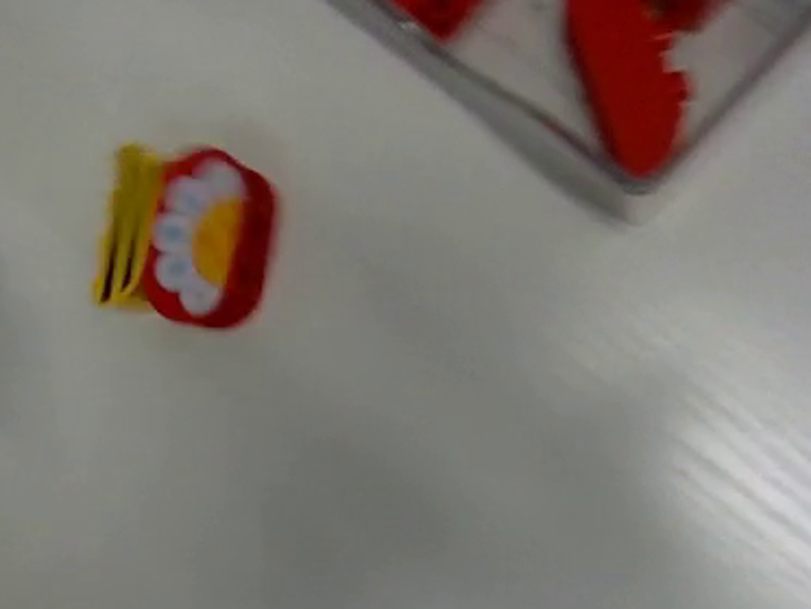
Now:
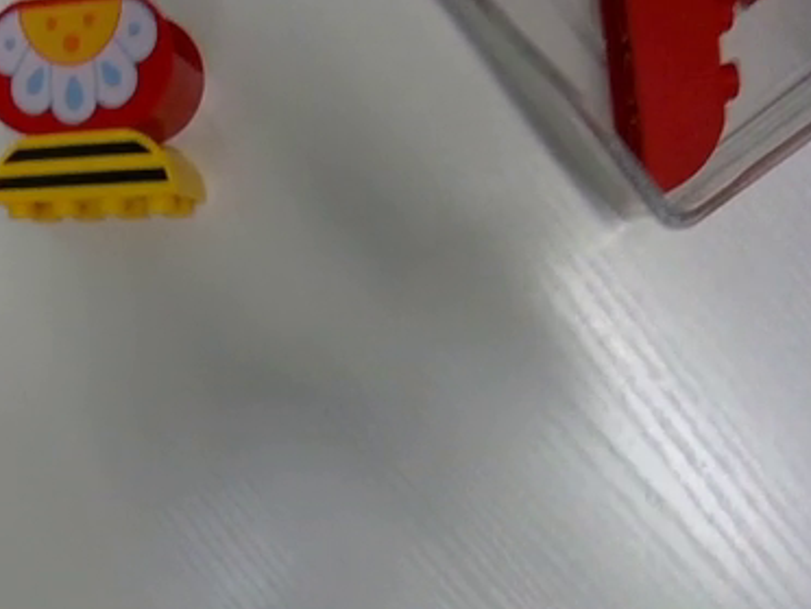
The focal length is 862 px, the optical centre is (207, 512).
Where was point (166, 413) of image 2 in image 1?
[256, 461]
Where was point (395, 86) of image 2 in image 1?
[415, 157]
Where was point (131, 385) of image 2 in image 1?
[224, 441]
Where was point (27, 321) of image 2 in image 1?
[133, 401]
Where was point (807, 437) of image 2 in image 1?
out of view
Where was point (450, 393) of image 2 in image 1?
[503, 404]
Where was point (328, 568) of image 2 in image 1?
[416, 583]
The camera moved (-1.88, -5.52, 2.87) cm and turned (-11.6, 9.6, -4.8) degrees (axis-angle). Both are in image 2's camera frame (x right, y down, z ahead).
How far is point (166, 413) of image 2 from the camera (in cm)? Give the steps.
Same point in image 1: (256, 461)
Lens distortion: small
Corrected for the turn = (256, 461) rotated by (11.6, -9.6, 4.8) degrees = (122, 279)
Shift in y = 279 - 413 = -134 px
Pixels from centre = 279 - 512 = -233 px
Depth = (focal length * move down - pixels from centre * move ahead) / shift = (862 * (-5.52) - (-233) * 2.87) / (-134) = (-4758.24 - (-668.71)) / (-134) = -4089.53 / (-134) = 30.5 cm
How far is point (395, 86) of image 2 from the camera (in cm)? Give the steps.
Same point in image 1: (415, 157)
Lens distortion: small
Corrected for the turn = (415, 157) rotated by (11.6, -9.6, 4.8) degrees = (319, -39)
Shift in y = -39 - 86 = -125 px
Pixels from centre = -39 - 512 = -551 px
Depth = (focal length * move down - pixels from centre * move ahead) / shift = (862 * (-5.52) - (-551) * 2.87) / (-125) = (-4758.24 - (-1581.37)) / (-125) = -3176.87 / (-125) = 25.4 cm
